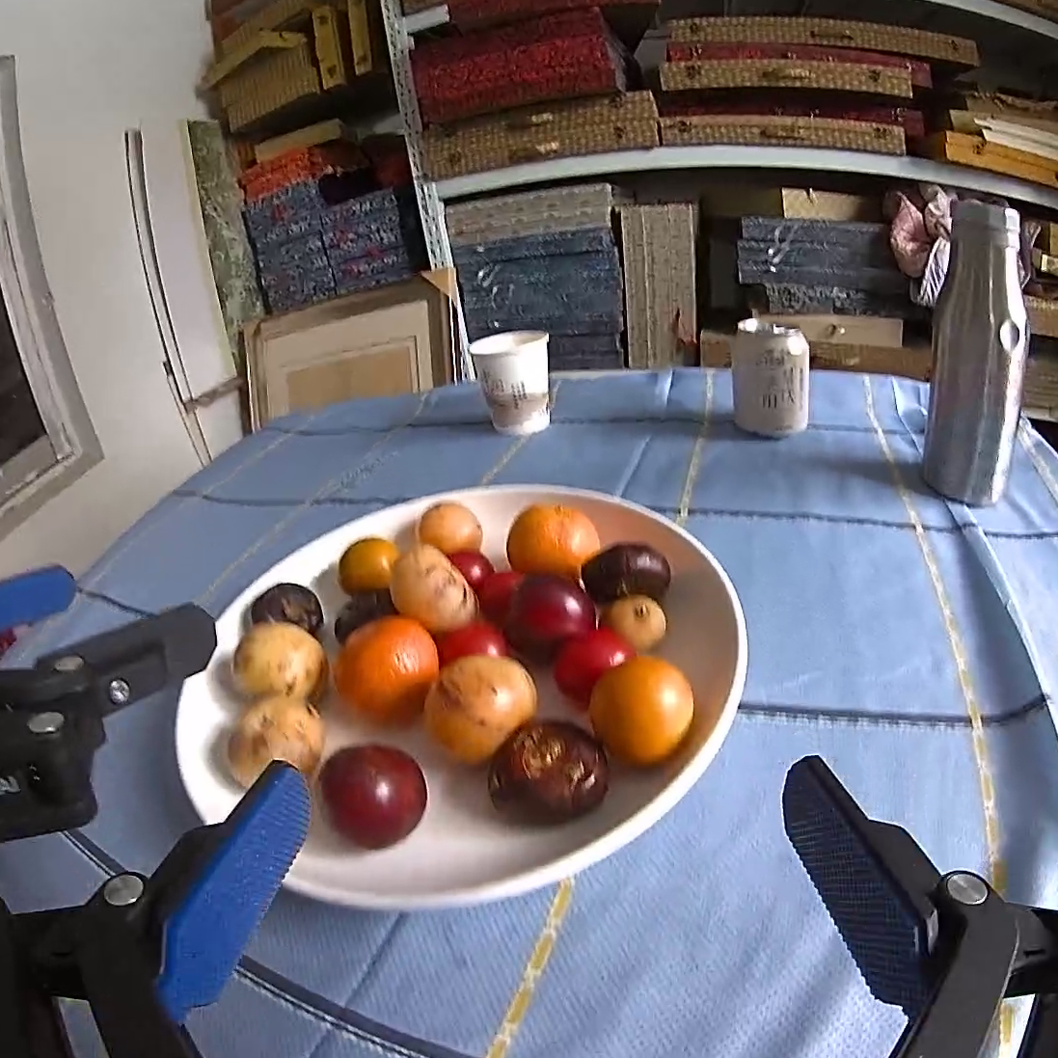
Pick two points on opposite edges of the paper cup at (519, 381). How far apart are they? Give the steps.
Real span ≈ 6.3 cm
Opposite edges: (478, 383), (548, 381)
Span in the image = √((548 - 478)² + (383 - 381)²) = 70 px
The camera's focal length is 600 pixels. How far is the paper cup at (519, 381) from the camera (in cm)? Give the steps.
Depth = focal length · real span / span in the image = 600 · 6.3 / 70 = 54.0 cm
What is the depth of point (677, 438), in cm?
47.5
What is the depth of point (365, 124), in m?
1.325
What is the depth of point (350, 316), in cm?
129.5
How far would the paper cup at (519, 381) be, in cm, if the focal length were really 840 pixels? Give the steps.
Depth = focal length · real span / span in the image = 840 · 6.3 / 70 = 75.6 cm
